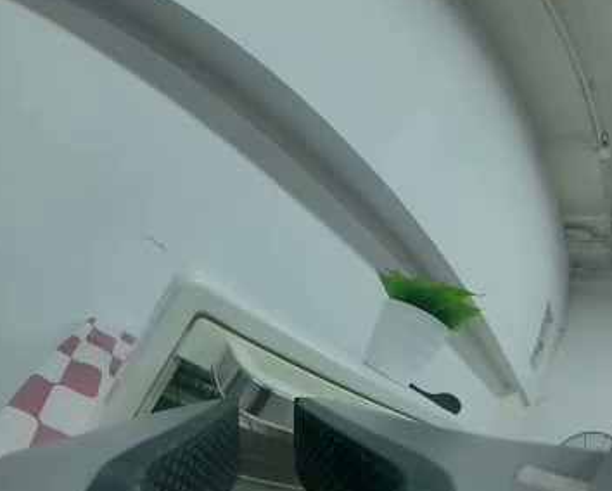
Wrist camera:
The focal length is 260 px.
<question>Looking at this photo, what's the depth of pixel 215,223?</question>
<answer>Approximately 25.6 inches</answer>
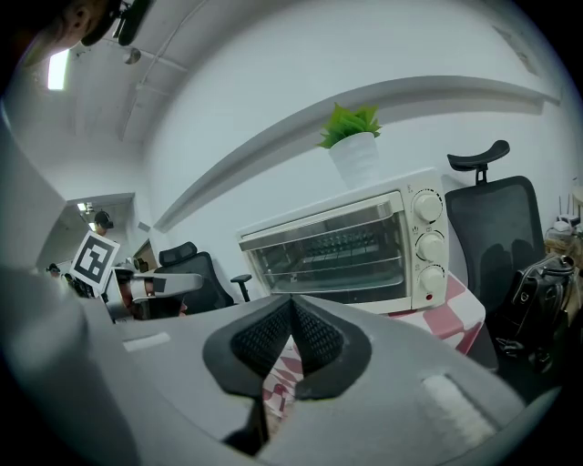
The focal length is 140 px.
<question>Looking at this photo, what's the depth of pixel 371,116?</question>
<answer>Approximately 7.8 inches</answer>
